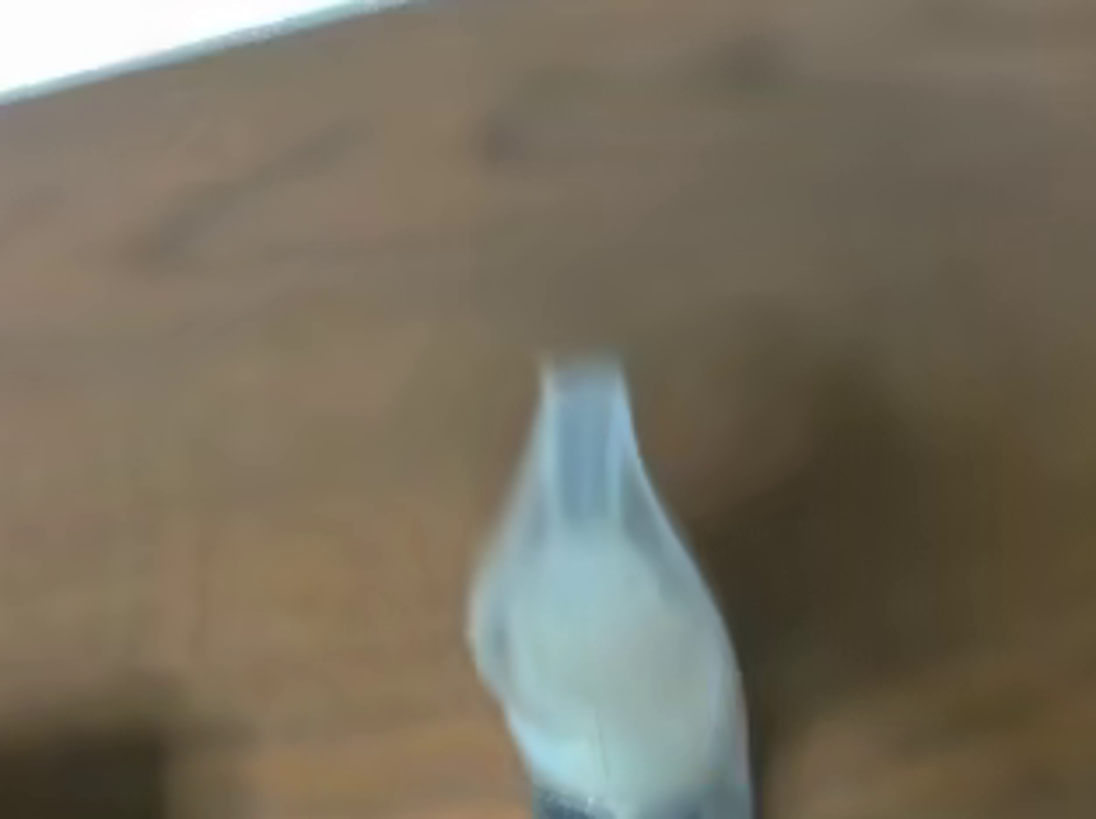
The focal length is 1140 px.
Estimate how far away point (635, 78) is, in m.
0.42
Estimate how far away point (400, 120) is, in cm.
42.9
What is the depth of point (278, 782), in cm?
34.0
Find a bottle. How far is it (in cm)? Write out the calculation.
Location: (600, 635)
Edge pixels: (502, 705), (724, 628)
Size in the image = sqrt((724 - 502)^2 + (705 - 628)^2) = 235 px
True size ≈ 3.7 cm
Depth = focal length * true size / size in the image = 1140 * 3.7 / 235 = 17.9 cm
